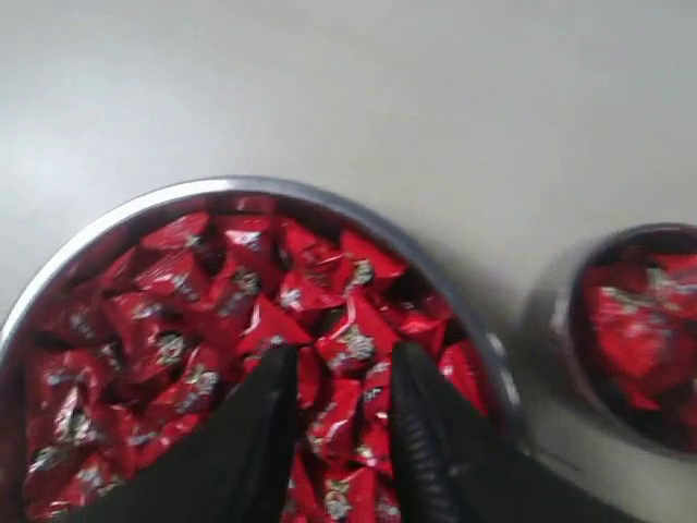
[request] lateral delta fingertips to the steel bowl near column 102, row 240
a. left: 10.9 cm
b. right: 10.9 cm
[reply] a
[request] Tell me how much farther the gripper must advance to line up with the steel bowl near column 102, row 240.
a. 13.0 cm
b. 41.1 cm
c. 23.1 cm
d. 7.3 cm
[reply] a
